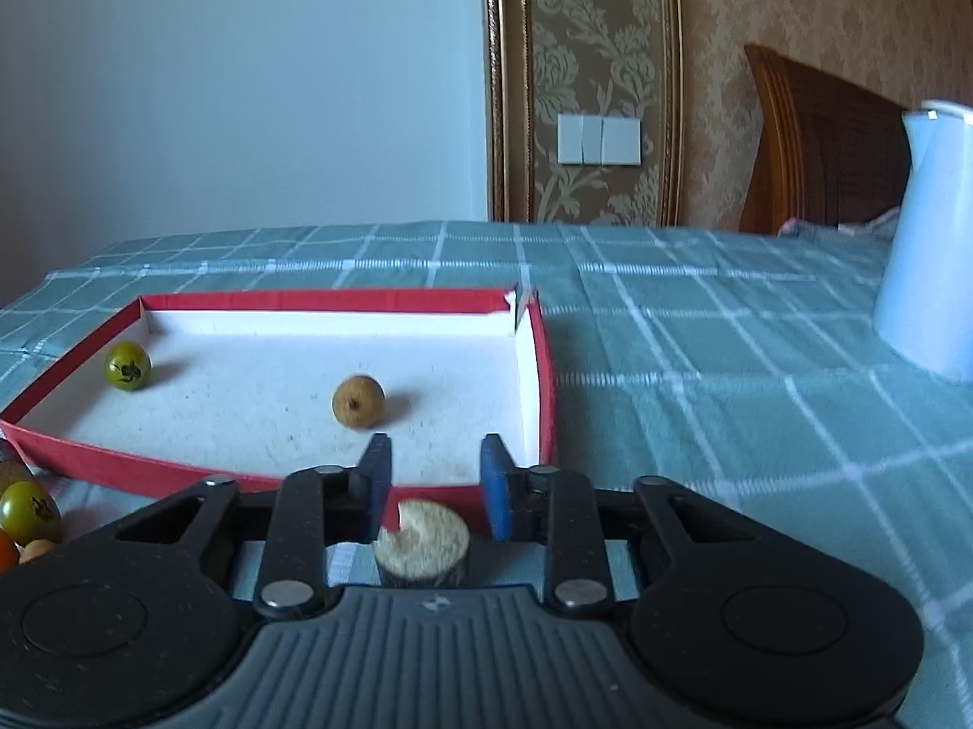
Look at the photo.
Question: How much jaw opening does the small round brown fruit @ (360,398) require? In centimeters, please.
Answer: 2.8 centimeters

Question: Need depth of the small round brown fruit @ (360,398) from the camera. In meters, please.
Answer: 0.261 meters

